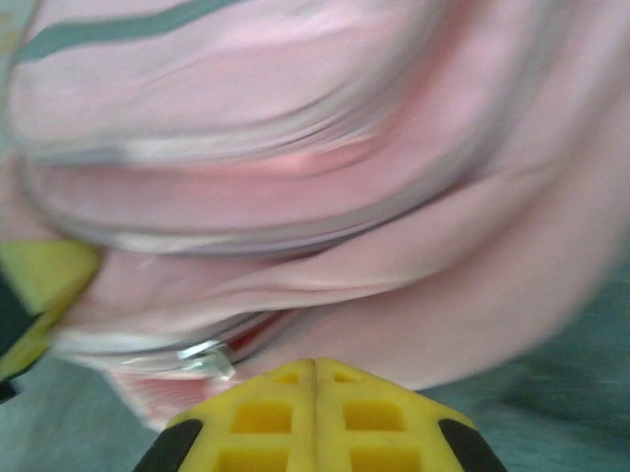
Question: Quick one: depth of the spot at pixel (26, 392) in cm? Round it.
Answer: approx. 34 cm

Question: Tell me the distance from the viewpoint to the spot at pixel (528, 355). Measure in cm. Round it.
Answer: approx. 14 cm

Question: How far off is the spot at pixel (409, 415) from whoever took this picture in cm? Round it.
Answer: approx. 7 cm

Question: What's the z-distance of the spot at pixel (169, 368) from the camera in cm? Round it.
Answer: approx. 16 cm

Question: Is the camera more than 20 cm away from the spot at pixel (429, 256)? Write 1 for yes and 0 for no.
Answer: 0

